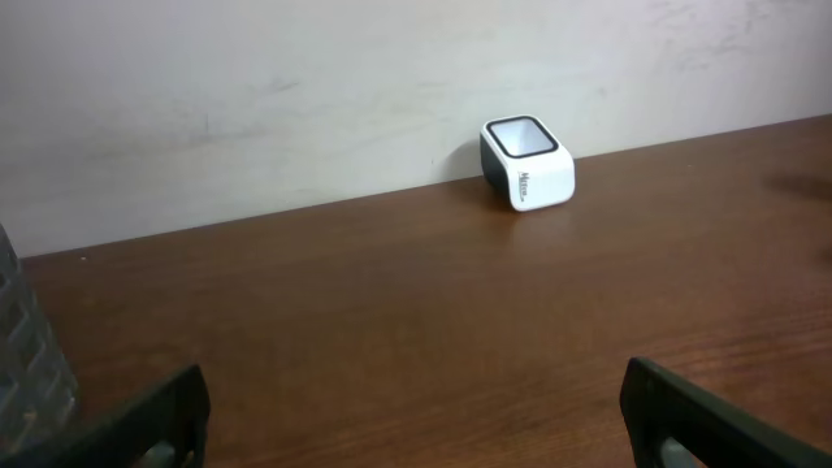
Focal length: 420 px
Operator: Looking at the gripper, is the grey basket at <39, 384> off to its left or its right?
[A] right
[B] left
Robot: B
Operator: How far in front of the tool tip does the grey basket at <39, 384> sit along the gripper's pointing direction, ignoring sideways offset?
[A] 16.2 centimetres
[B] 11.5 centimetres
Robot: B
